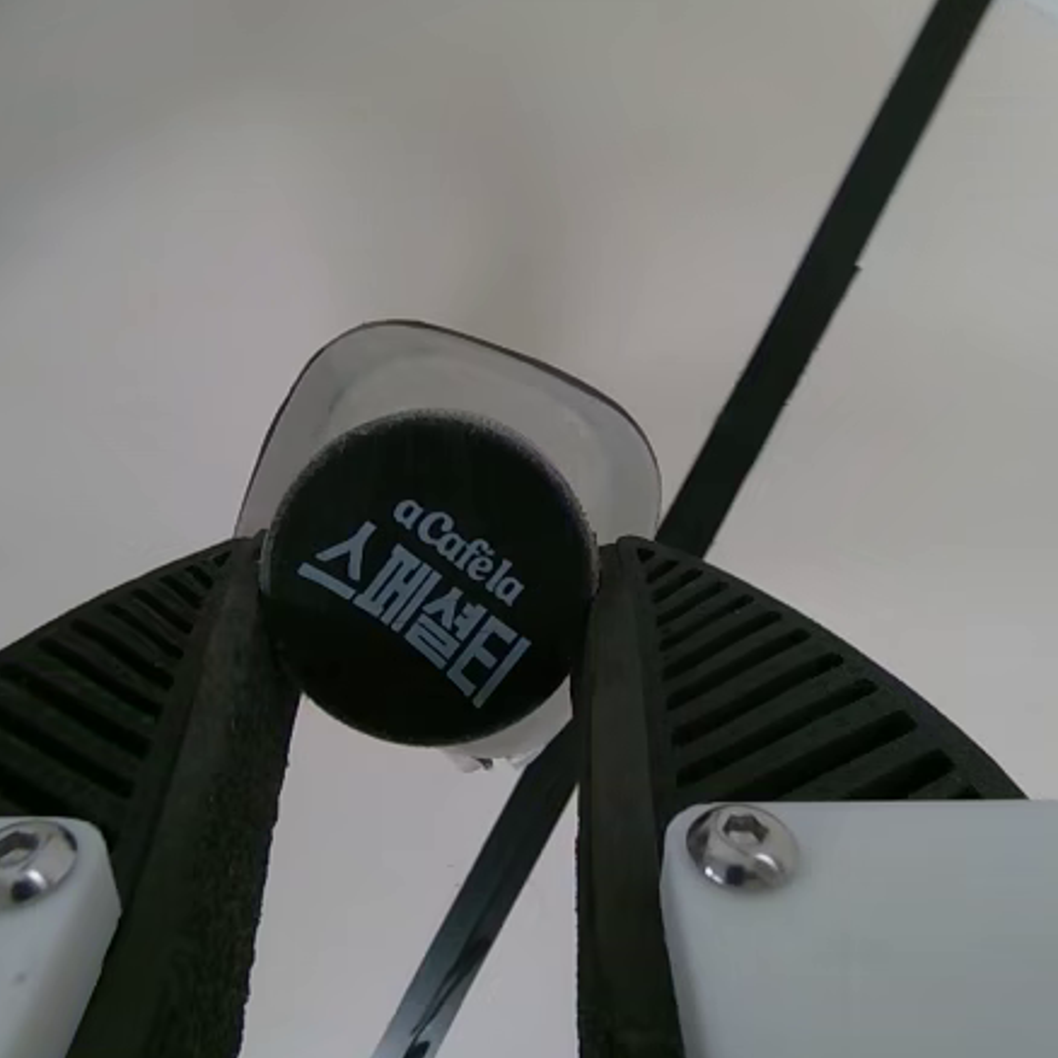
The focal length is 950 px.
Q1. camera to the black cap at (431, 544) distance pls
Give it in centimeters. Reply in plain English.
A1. Along the camera's viewing axis, the black cap at (431, 544) is 10.5 cm out.

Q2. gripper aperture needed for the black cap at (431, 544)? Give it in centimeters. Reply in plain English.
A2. Edge to edge, the black cap at (431, 544) spans 3.6 cm.

